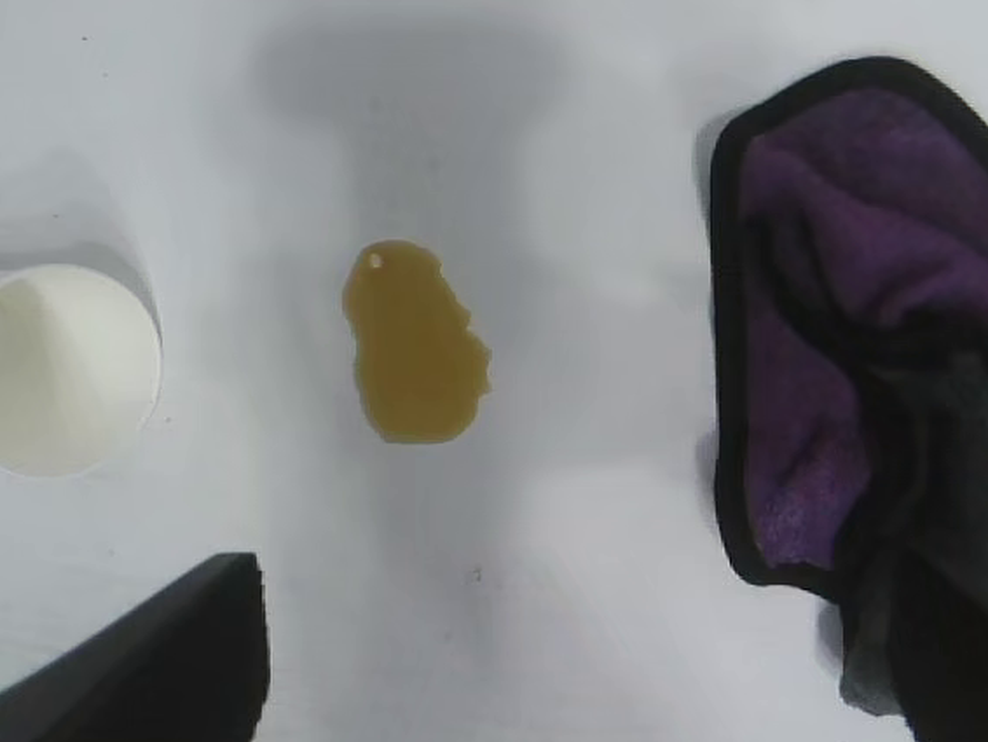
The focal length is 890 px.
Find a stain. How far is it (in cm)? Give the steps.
Position in the image: (421, 369)
Endpoints: (403, 242), (434, 442)
Span in pixels = sqrt((434 - 403)^2 + (442 - 242)^2) = 202 px
Real span ≈ 7.0 cm
Depth = focal length * real span / span in pixels = 890 * 7.0 / 202 = 30.8 cm
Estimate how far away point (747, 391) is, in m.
0.279
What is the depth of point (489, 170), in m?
0.302
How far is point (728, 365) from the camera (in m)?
0.279
